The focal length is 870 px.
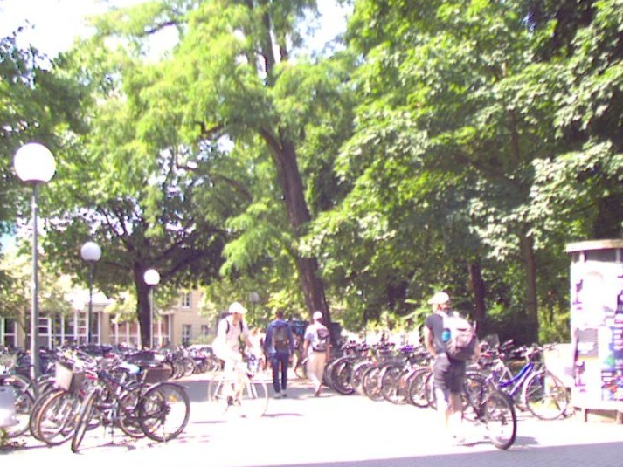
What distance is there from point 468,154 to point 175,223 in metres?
27.3

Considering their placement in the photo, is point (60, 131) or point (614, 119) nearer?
point (614, 119)

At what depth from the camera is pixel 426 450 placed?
373 inches

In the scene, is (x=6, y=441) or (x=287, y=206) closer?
(x=6, y=441)

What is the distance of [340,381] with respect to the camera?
66.9ft

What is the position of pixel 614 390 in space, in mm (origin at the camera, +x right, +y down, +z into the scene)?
(4162, 2126, 12168)

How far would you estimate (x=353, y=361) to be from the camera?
19.0 m

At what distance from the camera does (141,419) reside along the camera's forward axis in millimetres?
10240

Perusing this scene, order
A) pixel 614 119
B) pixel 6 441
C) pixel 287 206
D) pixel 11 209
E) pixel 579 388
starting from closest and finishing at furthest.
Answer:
pixel 6 441 < pixel 579 388 < pixel 614 119 < pixel 11 209 < pixel 287 206

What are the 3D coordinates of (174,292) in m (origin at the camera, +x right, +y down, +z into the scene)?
(-8.07, 3.36, 50.43)

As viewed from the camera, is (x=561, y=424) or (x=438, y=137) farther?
(x=438, y=137)

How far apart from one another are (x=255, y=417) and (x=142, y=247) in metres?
28.3

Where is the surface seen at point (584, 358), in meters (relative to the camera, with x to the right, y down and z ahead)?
(3.86, 1.74, 12.52)

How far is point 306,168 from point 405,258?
1360cm

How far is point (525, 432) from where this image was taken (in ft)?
35.8

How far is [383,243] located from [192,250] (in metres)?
25.0

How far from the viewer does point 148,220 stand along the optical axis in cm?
4130

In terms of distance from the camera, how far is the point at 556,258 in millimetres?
19451

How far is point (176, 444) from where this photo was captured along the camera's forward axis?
10033 millimetres

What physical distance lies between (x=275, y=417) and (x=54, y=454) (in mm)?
4236

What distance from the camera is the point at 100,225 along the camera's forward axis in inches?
1655

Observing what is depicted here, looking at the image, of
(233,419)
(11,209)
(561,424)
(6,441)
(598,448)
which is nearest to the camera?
(598,448)

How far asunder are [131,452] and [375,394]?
26.6 feet
